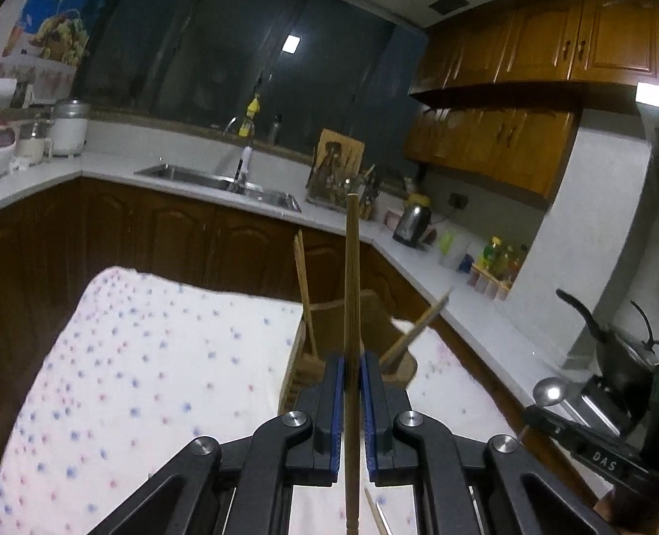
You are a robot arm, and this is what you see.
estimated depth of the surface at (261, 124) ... 170.5 cm
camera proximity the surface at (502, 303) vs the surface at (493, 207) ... the surface at (502, 303)
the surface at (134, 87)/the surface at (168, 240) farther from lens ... the surface at (134, 87)
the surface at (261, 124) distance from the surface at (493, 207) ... 143.9 cm
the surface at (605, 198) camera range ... 64.1 cm
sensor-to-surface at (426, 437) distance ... 6.8 cm
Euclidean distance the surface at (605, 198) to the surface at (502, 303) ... 56.2 cm
